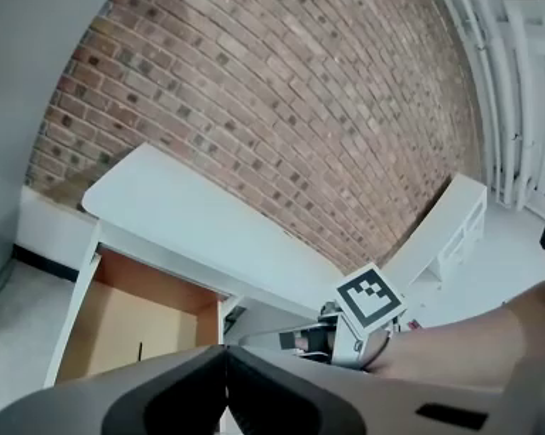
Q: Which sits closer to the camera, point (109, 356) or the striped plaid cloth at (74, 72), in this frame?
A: Not in frame.
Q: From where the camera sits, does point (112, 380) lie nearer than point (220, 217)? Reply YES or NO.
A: YES.
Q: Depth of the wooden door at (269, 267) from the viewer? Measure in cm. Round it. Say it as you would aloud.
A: No wooden door visible.
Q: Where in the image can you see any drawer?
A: (114, 319)
